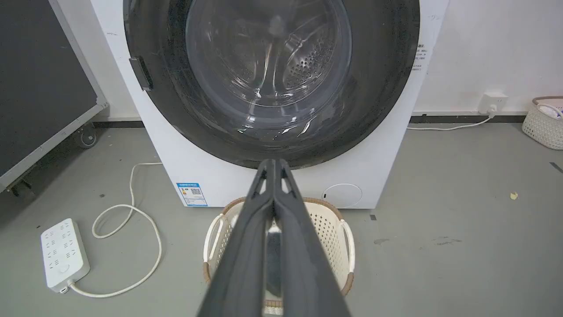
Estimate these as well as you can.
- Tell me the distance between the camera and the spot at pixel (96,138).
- 109.8 cm
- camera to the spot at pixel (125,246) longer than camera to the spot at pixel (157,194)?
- no
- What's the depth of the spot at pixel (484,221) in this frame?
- 63.5 cm
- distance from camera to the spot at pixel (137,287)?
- 54.0 cm
